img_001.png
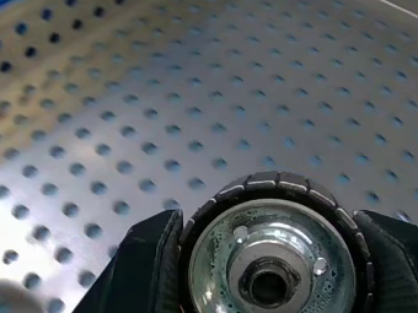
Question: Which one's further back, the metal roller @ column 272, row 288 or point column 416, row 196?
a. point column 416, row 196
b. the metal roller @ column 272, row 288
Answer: a

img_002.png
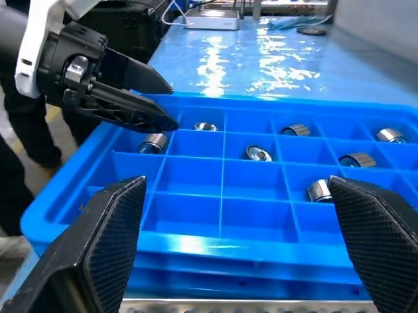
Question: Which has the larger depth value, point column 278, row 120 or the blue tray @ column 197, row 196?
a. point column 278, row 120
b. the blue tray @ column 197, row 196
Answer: a

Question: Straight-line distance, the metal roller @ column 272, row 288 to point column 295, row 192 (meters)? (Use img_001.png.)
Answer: 0.018 m

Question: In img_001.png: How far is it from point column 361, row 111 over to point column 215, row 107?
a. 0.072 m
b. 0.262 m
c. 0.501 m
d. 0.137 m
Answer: a

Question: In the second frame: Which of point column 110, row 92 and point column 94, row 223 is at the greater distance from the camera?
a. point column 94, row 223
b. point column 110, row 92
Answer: b

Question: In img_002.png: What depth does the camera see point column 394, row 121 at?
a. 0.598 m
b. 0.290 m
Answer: b

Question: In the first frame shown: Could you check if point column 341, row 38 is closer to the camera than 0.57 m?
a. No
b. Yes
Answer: b

